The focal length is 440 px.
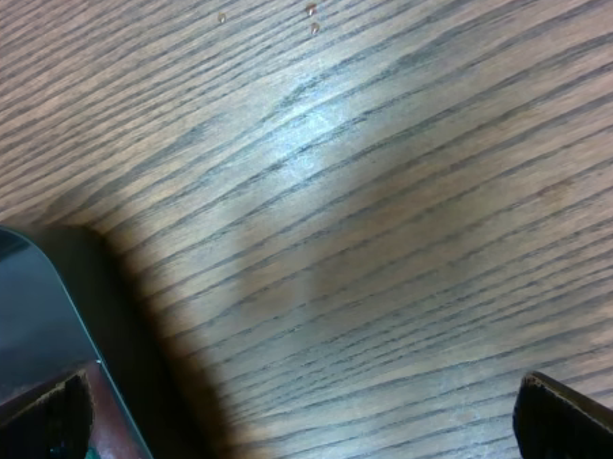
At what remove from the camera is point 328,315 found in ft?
0.571

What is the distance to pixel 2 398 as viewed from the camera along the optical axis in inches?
7.65

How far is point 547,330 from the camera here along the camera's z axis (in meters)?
0.165

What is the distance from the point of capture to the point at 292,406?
7.19 inches

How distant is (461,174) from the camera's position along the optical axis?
0.159 metres

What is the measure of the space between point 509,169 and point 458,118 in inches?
1.00

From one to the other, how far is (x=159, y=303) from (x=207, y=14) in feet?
0.372

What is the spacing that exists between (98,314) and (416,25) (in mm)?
148

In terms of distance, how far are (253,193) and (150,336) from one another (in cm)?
7.4

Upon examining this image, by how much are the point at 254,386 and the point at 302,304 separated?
0.137 feet

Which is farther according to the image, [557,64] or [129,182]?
[129,182]

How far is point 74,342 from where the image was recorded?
0.607 feet

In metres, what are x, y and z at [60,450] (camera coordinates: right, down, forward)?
(-0.047, 0.042, 0.083)

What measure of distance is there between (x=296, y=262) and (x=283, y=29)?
0.281 feet

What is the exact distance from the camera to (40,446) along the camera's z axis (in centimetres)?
7.7

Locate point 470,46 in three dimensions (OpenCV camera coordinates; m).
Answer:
(0.056, -0.063, 0.151)

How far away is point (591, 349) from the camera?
0.541ft

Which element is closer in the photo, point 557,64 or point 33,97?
point 557,64

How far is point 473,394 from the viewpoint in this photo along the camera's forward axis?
0.567 ft

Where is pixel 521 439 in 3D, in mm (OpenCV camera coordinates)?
(46, 45, 93)
